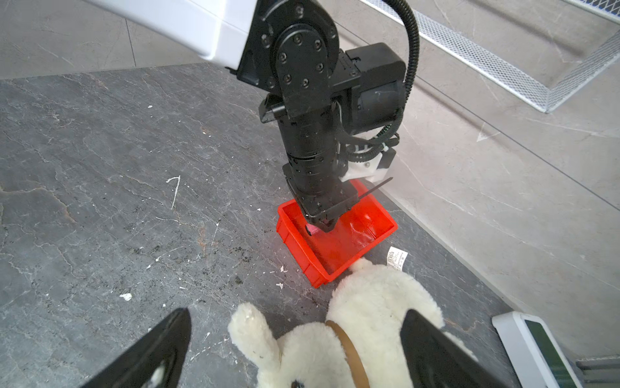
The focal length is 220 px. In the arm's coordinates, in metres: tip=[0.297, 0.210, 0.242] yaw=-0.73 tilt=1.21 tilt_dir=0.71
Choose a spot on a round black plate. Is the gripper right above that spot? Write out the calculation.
Round black plate: pixel (304, 50)
Going straight down, the gripper lands at: (236, 366)
Gap right in the image ≈ -0.013 m (as if seen from straight overhead; perspective puts the point's pixel right of the landing spot)
Gap up in the image ≈ 0.129 m
Image right, in the arm's axes = (cos(yaw), sin(yaw)) = (cos(-0.73), sin(-0.73)) = (0.745, -0.667)
Image up, in the arm's axes = (-sin(yaw), cos(yaw)) = (0.667, 0.745)
Move = gap right × image right + gap up × image up = -0.013 × (0.745, -0.667) + 0.129 × (0.667, 0.745) = (0.076, 0.105) m
Goal = tip + move = (0.297, 0.210) + (0.076, 0.105) = (0.373, 0.315) m
Distance to move = √(0.076² + 0.105²) = 0.130 m
Lined up (within 0.02 m)? 0.130 ≥ 0.02, so no
